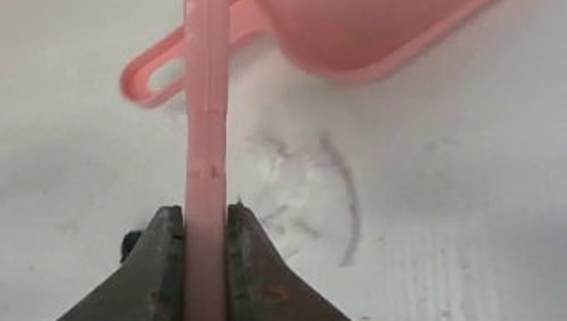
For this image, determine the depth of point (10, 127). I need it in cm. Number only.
46
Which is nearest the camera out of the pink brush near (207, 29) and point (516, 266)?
pink brush near (207, 29)
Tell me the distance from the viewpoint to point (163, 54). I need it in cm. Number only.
36
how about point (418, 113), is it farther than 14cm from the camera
yes
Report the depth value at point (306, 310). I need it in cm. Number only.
9
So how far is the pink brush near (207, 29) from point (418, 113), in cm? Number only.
24
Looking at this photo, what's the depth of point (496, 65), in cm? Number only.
33
